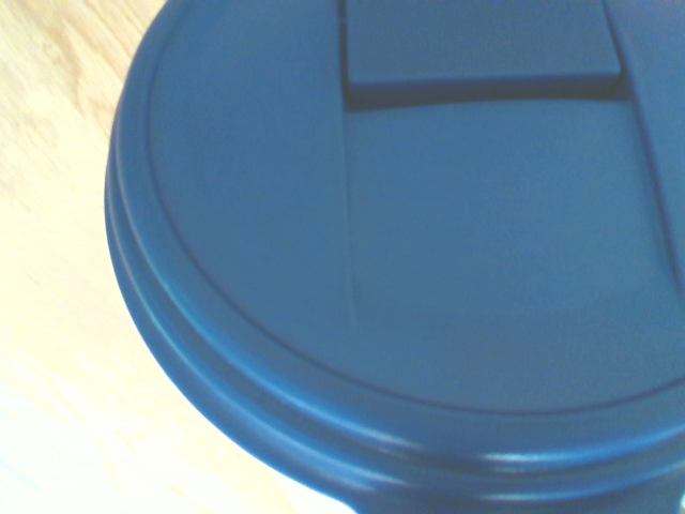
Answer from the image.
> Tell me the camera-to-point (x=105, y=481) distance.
17.3 inches
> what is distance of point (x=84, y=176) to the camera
12.8 inches
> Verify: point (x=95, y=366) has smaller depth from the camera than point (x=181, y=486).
Yes
